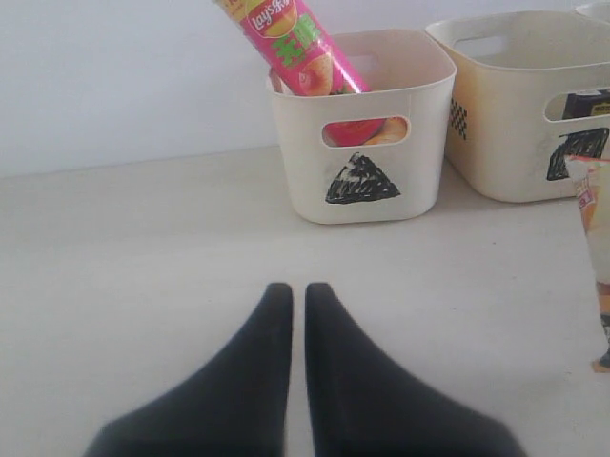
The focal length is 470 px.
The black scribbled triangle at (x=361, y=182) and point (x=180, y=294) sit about 7.7 inches from each other.
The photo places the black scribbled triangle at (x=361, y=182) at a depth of 17.5 inches.
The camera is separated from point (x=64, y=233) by 20.8 inches.
